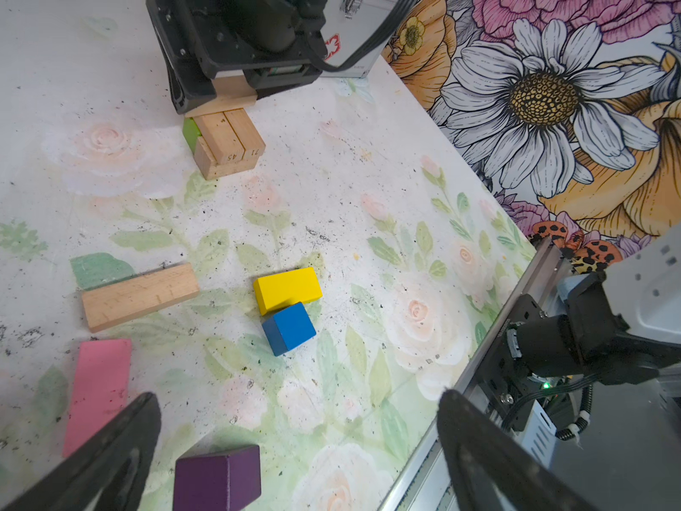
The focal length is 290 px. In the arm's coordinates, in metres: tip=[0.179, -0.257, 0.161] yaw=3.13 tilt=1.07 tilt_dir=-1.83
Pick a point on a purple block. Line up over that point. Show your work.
Purple block: at (218, 478)
Spot straight below the gripper: (216, 425)
Offset right in the picture: about 0.000 m
Offset up in the picture: about -0.027 m
Picture right, in the arm's axes = (cos(yaw), sin(yaw)) = (cos(3.13), sin(3.13)) = (-1.000, 0.012)
Picture up, in the arm's axes = (-sin(yaw), cos(yaw)) = (-0.012, -1.000)
Move = offset right * picture right + offset up * picture up = 0.000 * (-1.000, 0.012) + (-0.027) * (-0.012, -1.000) = (0.000, 0.027) m
New position = tip + move = (0.179, -0.257) + (0.000, 0.027) = (0.179, -0.230) m
Length of the move = sqrt(0.000^2 + 0.027^2) = 0.027 m
Lined up before moving (within 0.02 m)? 0.027 >= 0.02, so no
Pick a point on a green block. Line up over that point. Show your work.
Green block: at (191, 132)
Spot straight below the gripper: (216, 425)
Offset right in the picture: about -0.064 m
Offset up in the picture: about 0.239 m
Picture right, in the arm's axes = (cos(yaw), sin(yaw)) = (cos(3.13), sin(3.13)) = (-1.000, 0.012)
Picture up, in the arm's axes = (-sin(yaw), cos(yaw)) = (-0.012, -1.000)
Move = offset right * picture right + offset up * picture up = -0.064 * (-1.000, 0.012) + 0.239 * (-0.012, -1.000) = (0.061, -0.240) m
New position = tip + move = (0.179, -0.257) + (0.061, -0.240) = (0.240, -0.497) m
Length of the move = sqrt(0.061^2 + (-0.240)^2) = 0.248 m
Lined up before moving (within 0.02 m)? 0.248 >= 0.02, so no
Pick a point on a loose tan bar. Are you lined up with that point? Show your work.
Loose tan bar: at (139, 296)
Spot straight below the gripper: (216, 425)
Offset right in the picture: about -0.070 m
Offset up in the picture: about 0.076 m
Picture right, in the arm's axes = (cos(yaw), sin(yaw)) = (cos(3.13), sin(3.13)) = (-1.000, 0.012)
Picture up, in the arm's axes = (-sin(yaw), cos(yaw)) = (-0.012, -1.000)
Move = offset right * picture right + offset up * picture up = -0.070 * (-1.000, 0.012) + 0.076 * (-0.012, -1.000) = (0.069, -0.077) m
New position = tip + move = (0.179, -0.257) + (0.069, -0.077) = (0.248, -0.334) m
Length of the move = sqrt(0.069^2 + (-0.077)^2) = 0.103 m
Lined up (within 0.02 m)? 0.103 >= 0.02, so no
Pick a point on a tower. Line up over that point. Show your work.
Tower: at (227, 142)
Spot straight below the gripper: (216, 425)
Offset right in the picture: about -0.030 m, ignoring height (the point only appears right of the landing spot because of the viewpoint)
Offset up in the picture: about 0.216 m
Picture right, in the arm's axes = (cos(yaw), sin(yaw)) = (cos(3.13), sin(3.13)) = (-1.000, 0.012)
Picture up, in the arm's axes = (-sin(yaw), cos(yaw)) = (-0.012, -1.000)
Move = offset right * picture right + offset up * picture up = -0.030 * (-1.000, 0.012) + 0.216 * (-0.012, -1.000) = (0.027, -0.216) m
New position = tip + move = (0.179, -0.257) + (0.027, -0.216) = (0.206, -0.473) m
Length of the move = sqrt(0.027^2 + (-0.216)^2) = 0.218 m
Lined up before moving (within 0.02 m)? 0.218 >= 0.02, so no
